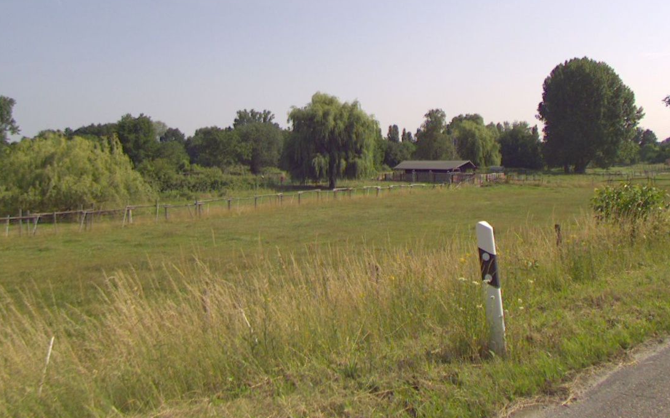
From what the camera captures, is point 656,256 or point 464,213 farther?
point 464,213

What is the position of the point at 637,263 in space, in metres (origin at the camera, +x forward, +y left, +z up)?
(9.80, -4.63, -0.78)

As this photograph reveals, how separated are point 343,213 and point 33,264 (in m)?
23.5

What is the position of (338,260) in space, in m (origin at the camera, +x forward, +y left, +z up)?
(20.45, -0.07, -1.62)

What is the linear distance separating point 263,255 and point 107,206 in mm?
23541

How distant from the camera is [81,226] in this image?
3442 centimetres

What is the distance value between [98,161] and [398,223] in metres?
22.6

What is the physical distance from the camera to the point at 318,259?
22.0m

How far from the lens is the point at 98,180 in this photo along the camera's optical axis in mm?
42440

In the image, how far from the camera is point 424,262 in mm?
18746

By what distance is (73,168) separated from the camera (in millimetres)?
43456

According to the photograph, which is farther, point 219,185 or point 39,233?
point 219,185

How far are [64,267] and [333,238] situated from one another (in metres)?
13.7

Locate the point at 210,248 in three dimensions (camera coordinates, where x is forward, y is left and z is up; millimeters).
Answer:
(26838, 5539, -1677)

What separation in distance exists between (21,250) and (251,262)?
42.1ft

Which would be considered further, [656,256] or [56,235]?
[56,235]

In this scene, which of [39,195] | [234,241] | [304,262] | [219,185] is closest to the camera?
[304,262]

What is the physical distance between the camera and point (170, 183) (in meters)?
65.4

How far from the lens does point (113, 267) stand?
64.9 feet

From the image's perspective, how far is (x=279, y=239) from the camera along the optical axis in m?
29.5

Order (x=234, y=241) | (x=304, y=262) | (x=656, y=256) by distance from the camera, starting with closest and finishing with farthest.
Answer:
(x=656, y=256), (x=304, y=262), (x=234, y=241)

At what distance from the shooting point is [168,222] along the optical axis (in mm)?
39175

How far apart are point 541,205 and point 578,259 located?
42282 millimetres
